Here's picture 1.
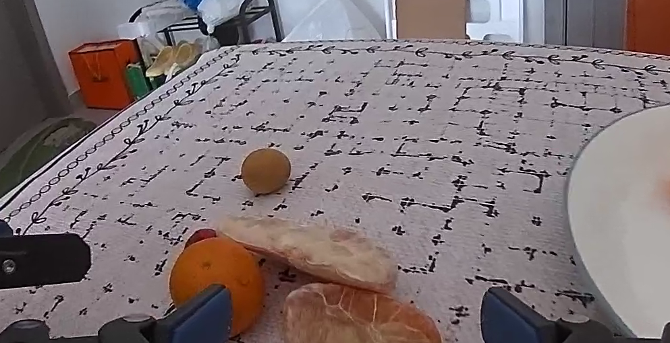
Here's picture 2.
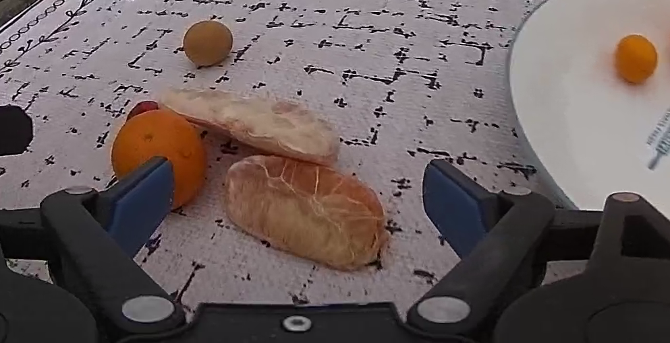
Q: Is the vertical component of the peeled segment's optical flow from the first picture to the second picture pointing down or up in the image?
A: up
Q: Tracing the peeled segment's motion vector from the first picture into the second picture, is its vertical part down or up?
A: up
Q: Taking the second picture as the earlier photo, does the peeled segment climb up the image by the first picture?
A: no
